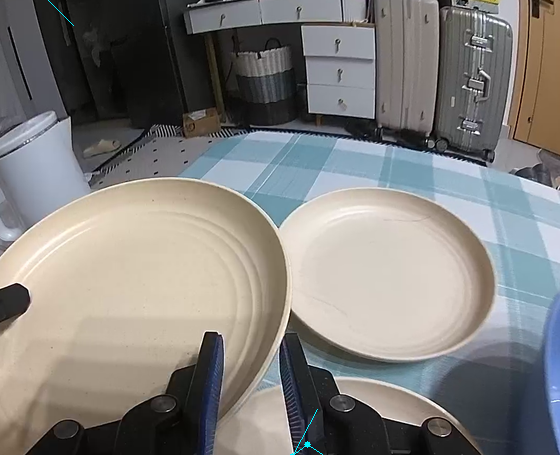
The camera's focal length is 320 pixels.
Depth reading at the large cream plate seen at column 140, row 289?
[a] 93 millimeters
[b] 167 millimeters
[b] 167 millimeters
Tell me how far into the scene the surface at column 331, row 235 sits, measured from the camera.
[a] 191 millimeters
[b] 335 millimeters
[b] 335 millimeters
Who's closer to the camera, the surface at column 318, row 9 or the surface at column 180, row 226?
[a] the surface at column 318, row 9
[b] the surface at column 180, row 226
[b] the surface at column 180, row 226
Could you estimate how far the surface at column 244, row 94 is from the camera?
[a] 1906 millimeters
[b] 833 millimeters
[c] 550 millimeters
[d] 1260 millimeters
[a] 1906 millimeters
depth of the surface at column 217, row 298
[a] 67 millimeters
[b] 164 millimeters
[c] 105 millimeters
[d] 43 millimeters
[b] 164 millimeters
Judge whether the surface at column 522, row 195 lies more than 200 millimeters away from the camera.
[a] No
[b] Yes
[b] Yes
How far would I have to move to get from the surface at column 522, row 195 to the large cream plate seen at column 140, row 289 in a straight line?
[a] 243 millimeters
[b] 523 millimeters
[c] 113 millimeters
[b] 523 millimeters
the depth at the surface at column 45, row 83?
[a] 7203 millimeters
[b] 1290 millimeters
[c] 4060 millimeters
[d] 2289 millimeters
[d] 2289 millimeters
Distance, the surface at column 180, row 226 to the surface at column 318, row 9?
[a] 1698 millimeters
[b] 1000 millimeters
[a] 1698 millimeters
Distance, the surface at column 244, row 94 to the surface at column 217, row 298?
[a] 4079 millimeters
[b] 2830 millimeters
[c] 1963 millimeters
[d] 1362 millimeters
[c] 1963 millimeters
